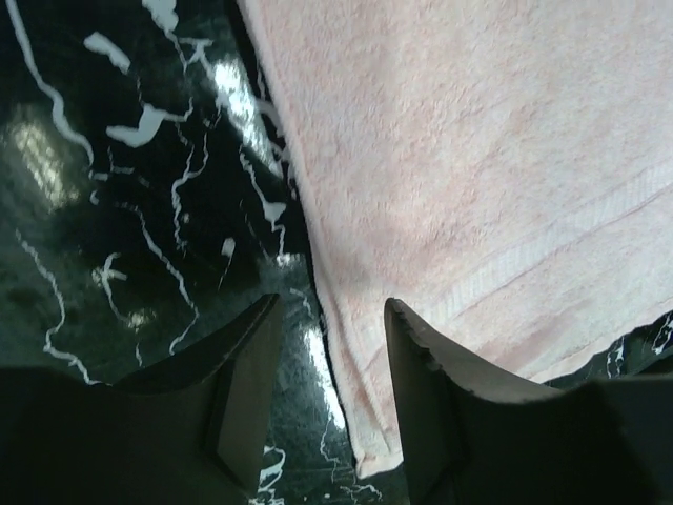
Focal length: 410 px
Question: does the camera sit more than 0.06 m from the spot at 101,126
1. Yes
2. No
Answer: 1. Yes

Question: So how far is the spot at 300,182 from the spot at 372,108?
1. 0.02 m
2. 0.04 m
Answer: 2. 0.04 m

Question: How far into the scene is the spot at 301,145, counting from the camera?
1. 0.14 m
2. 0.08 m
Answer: 1. 0.14 m

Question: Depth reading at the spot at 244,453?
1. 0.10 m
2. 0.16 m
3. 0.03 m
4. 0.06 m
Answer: 1. 0.10 m

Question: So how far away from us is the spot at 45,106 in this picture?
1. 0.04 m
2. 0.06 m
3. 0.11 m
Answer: 3. 0.11 m

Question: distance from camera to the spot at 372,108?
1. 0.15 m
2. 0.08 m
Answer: 1. 0.15 m

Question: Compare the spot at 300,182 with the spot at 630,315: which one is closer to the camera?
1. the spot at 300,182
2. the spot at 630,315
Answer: 1. the spot at 300,182

